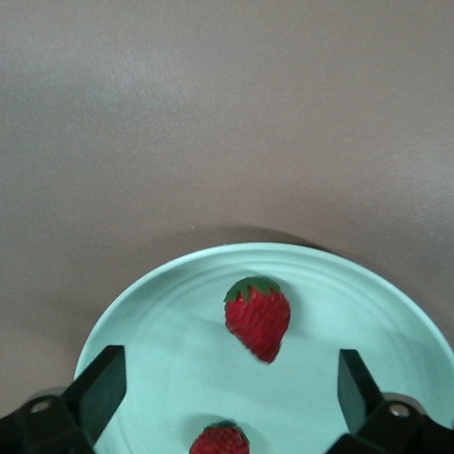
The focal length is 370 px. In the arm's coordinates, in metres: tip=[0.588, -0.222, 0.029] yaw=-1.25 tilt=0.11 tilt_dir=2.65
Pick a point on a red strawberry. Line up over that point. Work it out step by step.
Red strawberry: at (257, 309)
Spot straight below the gripper: (240, 338)
Error right in the image ≈ 0.011 m
Error up in the image ≈ 0.025 m
Image right, in the arm's axes = (cos(yaw), sin(yaw)) = (cos(-1.25), sin(-1.25)) = (0.315, -0.949)
Image up, in the arm's axes = (-sin(yaw), cos(yaw)) = (0.949, 0.315)
Move = error right × image right + error up × image up = 0.011 × (0.315, -0.949) + 0.025 × (0.949, 0.315) = (0.027, -0.003) m
Target = tip + move = (0.588, -0.222) + (0.027, -0.003) = (0.615, -0.225) m
Length of the move = √(0.027² + (-0.003)²) = 0.027 m
Already lined up (within 0.02 m)? 0.027 ≥ 0.02, so no
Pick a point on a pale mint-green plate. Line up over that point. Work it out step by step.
Pale mint-green plate: at (192, 375)
Spot straight below the gripper: (240, 338)
Error right in the image ≈ -0.027 m
Error up in the image ≈ -0.022 m
Image right, in the arm's axes = (cos(yaw), sin(yaw)) = (cos(-1.25), sin(-1.25)) = (0.315, -0.949)
Image up, in the arm's axes = (-sin(yaw), cos(yaw)) = (0.949, 0.315)
Move = error right × image right + error up × image up = -0.027 × (0.315, -0.949) + (-0.022) × (0.949, 0.315) = (-0.029, 0.019) m
Target = tip + move = (0.588, -0.222) + (-0.029, 0.019) = (0.559, -0.203) m
Length of the move = √((-0.029)² + 0.019²) = 0.035 m
Already lined up (within 0.02 m)? 0.035 ≥ 0.02, so no
